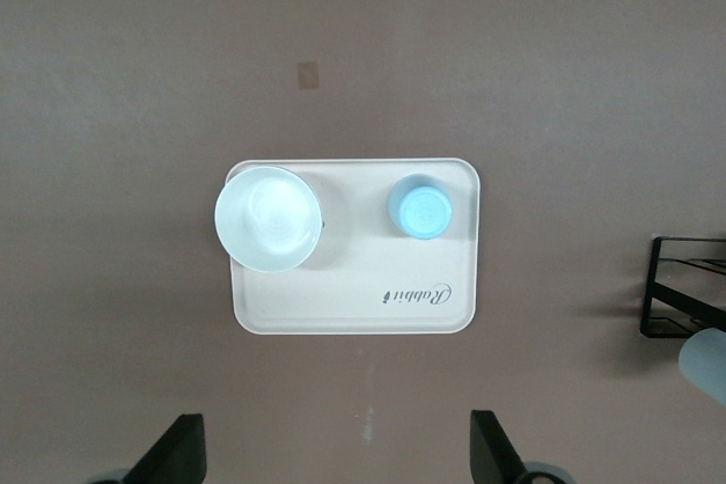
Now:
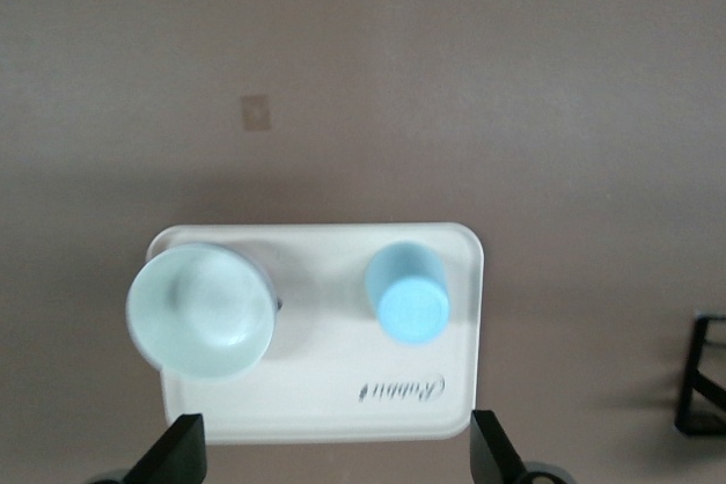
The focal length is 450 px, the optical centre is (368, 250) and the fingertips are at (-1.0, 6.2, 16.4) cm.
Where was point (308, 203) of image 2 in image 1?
[346, 143]
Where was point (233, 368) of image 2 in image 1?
[288, 265]
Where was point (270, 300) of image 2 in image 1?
[317, 213]
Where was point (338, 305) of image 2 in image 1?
[368, 225]
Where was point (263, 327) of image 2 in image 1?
[311, 233]
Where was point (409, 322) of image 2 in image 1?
[421, 222]
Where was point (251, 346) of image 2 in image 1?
[302, 249]
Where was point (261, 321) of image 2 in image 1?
[310, 229]
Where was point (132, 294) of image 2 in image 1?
[216, 207]
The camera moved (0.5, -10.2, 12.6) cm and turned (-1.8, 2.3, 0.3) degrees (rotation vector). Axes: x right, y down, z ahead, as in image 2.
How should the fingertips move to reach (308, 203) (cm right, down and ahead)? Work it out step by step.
In image 1: (346, 143)
Lens distortion: small
With the camera's turn undone = (346, 143) rotated by (1.8, -2.3, -0.3) degrees = (327, 128)
Shift in y = 128 - 203 = -75 px
Pixels from centre = 128 - 250 = -122 px
Depth = (focal length * move down - pixels from centre * move ahead) / shift = (450 * (-10.2) - (-122) * 12.6) / (-75) = (-4590 - (-1537.2)) / (-75) = -3052.8 / (-75) = 40.7 cm
Right of the camera = (x - centre x) * depth / focal length = (308 - 368) * 40.7 / 450 = -5.4 cm
Down from the camera = (y - centre y) * depth / focal length = (203 - 250) * 40.7 / 450 = -4.3 cm
Offset = (right, down, depth) - fingertips = (-5.4, -4.3, 40.7) - (-1.0, 6.2, 16.4) = (-4.4, -10.5, 24.3) cm
If I closed now, would that point be between the fingertips? no
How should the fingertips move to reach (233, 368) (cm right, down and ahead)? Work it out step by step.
In image 1: (288, 265)
Lens distortion: small
With the camera's turn undone = (288, 265) rotated by (1.8, -2.3, -0.3) degrees = (269, 251)
Shift in y = 251 - 368 = -117 px
Pixels from centre = 251 - 250 = 1 px
Depth = (focal length * move down - pixels from centre * move ahead) / shift = (450 * (-10.2) - 1 * 12.6) / (-117) = (-4590 - 12.6) / (-117) = -4602.6 / (-117) = 39.3 cm
Right of the camera = (x - centre x) * depth / focal length = (233 - 368) * 39.3 / 450 = -11.8 cm
Down from the camera = (y - centre y) * depth / focal length = (368 - 250) * 39.3 / 450 = 10.3 cm
Offset = (right, down, depth) - fingertips = (-11.8, 10.3, 39.3) - (-1.0, 6.2, 16.4) = (-10.8, 4.1, 22.9) cm
If I closed now, would that point be between the fingertips? no
